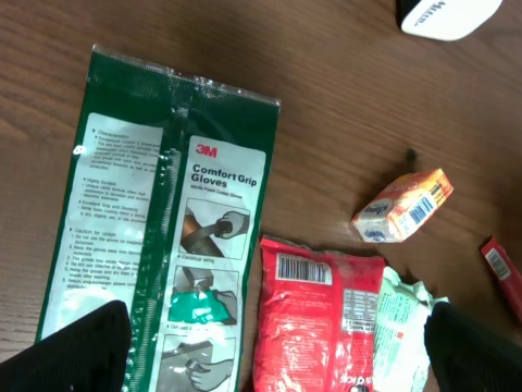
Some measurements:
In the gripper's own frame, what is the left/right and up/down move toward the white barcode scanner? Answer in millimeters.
right: 160, up: 77
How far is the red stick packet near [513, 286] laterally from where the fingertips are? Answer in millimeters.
right: 251
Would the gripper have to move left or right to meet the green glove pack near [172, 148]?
left
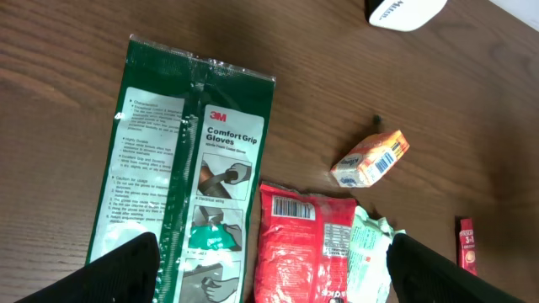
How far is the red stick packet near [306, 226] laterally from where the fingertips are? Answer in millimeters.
right: 34
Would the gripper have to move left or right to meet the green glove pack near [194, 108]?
left
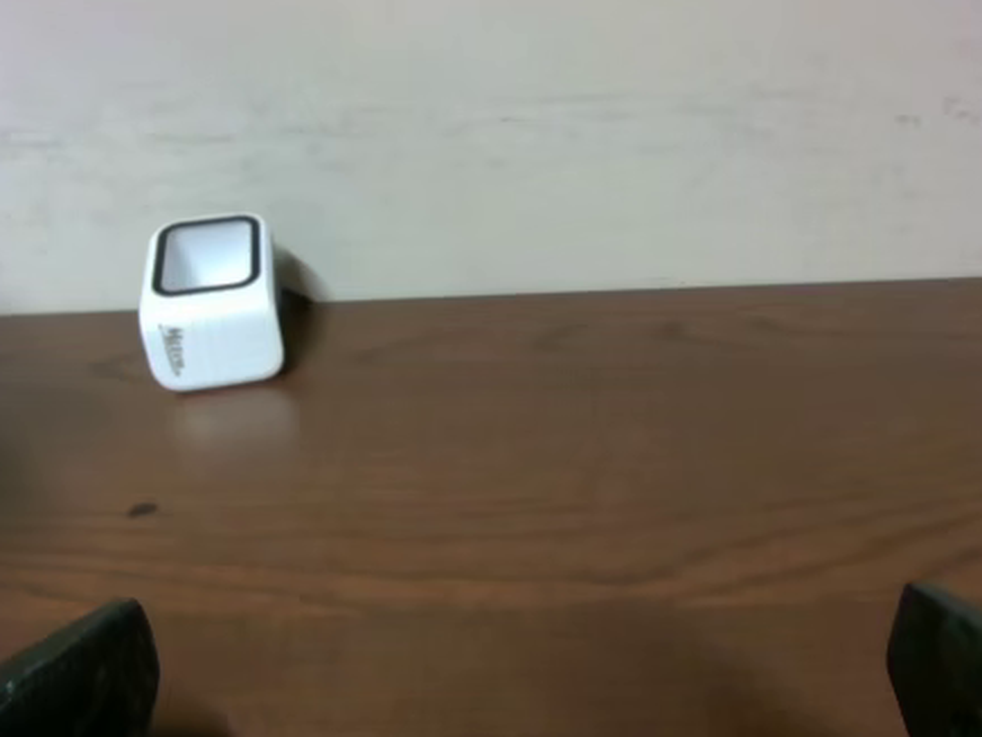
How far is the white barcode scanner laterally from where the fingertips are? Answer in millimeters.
left: 199
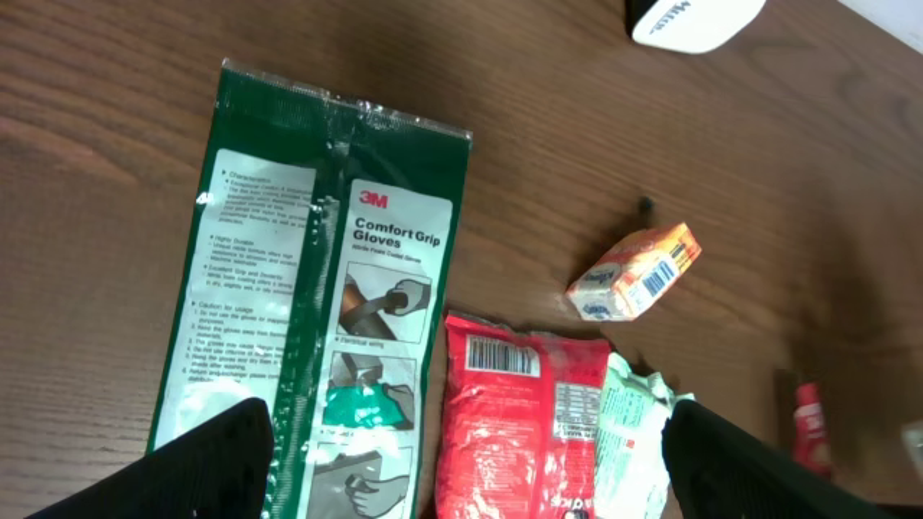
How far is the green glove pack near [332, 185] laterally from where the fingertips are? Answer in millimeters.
left: 72
